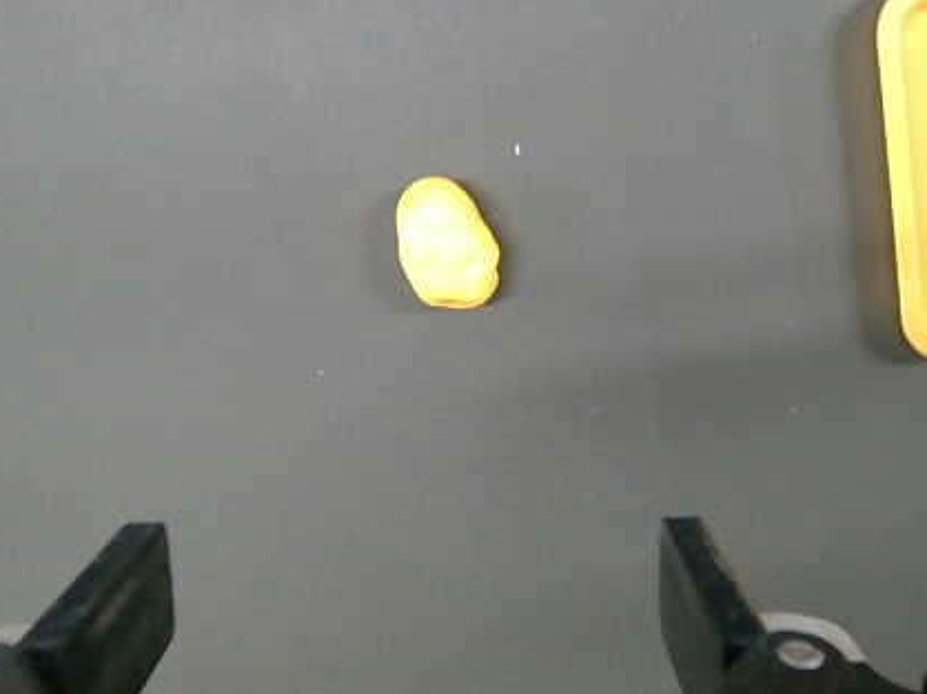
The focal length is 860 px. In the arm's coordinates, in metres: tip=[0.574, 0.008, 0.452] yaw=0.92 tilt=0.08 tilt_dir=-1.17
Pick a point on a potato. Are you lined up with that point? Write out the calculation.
Potato: at (449, 247)
Spot straight below the gripper: (482, 246)
Gap right in the picture ≈ -0.023 m
Gap up in the picture ≈ 0.000 m
Picture right, in the arm's axes = (cos(yaw), sin(yaw)) = (cos(0.92), sin(0.92)) = (0.606, 0.796)
Picture up, in the arm's axes = (-sin(yaw), cos(yaw)) = (-0.796, 0.606)
Move = gap right × picture right + gap up × picture up = -0.023 × (0.606, 0.796) + 0.000 × (-0.796, 0.606) = (-0.014, -0.018) m
New position = tip + move = (0.574, 0.008) + (-0.014, -0.018) = (0.560, -0.010) m
Distance to move = √((-0.014)² + (-0.018)²) = 0.023 m
Lined up (within 0.02 m)? 0.023 ≥ 0.02, so no
